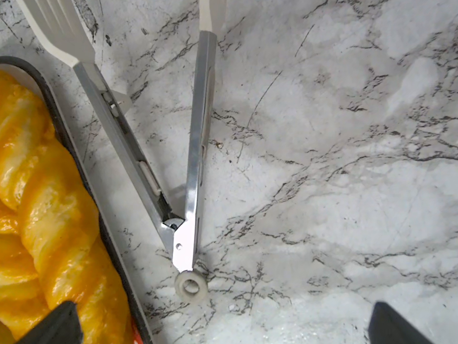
Prompt: Along the gripper's forward direction, how far do the fingertips have left to the glossy golden-orange fake bread seen at (30,177) (cm)? Roughly is fine. Digits only.
Response: 11

Prompt: Looking down from my wrist, is the glossy golden-orange fake bread seen at (30,177) off to my left?
Response: yes

